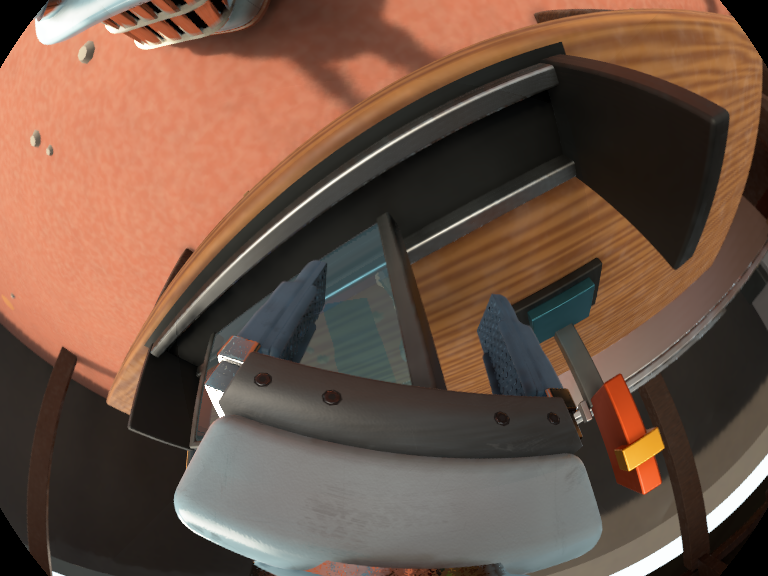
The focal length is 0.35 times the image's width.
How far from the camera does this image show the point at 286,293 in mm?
110

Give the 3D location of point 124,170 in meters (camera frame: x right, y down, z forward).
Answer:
(-1.095, -0.496, 0.661)

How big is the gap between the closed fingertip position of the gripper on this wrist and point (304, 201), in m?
0.091

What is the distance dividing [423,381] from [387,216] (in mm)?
112

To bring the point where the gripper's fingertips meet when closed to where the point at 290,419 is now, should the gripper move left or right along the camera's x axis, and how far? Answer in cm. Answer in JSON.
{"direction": "left", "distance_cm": 3.4}

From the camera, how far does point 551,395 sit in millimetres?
77

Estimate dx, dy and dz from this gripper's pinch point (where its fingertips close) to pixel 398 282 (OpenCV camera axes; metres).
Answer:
(-0.006, -0.009, -0.021)

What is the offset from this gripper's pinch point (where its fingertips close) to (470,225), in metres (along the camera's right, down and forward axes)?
(0.053, -0.054, 0.040)

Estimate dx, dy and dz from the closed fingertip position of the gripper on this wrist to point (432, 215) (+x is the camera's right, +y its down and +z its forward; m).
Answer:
(0.025, -0.064, 0.051)

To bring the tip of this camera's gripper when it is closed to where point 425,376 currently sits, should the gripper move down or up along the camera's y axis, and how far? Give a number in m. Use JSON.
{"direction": "down", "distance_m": 0.027}

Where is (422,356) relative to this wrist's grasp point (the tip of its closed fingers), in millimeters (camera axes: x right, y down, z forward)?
(2, 21, -51)

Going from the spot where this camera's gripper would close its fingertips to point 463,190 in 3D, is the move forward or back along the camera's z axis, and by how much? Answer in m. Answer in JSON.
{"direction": "forward", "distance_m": 0.037}

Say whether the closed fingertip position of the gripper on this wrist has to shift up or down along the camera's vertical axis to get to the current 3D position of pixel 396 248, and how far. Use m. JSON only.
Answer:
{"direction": "up", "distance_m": 0.028}

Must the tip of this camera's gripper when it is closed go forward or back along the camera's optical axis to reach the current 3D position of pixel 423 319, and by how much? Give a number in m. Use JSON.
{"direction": "back", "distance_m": 0.032}

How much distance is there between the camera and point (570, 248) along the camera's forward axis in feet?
0.826

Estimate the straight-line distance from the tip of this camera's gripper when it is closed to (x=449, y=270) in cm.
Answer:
11.3

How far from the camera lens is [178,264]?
935 millimetres

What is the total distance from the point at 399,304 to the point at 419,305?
1.0 cm

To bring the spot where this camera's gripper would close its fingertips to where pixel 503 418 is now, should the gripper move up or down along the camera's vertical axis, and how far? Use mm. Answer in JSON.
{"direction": "down", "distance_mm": 27}
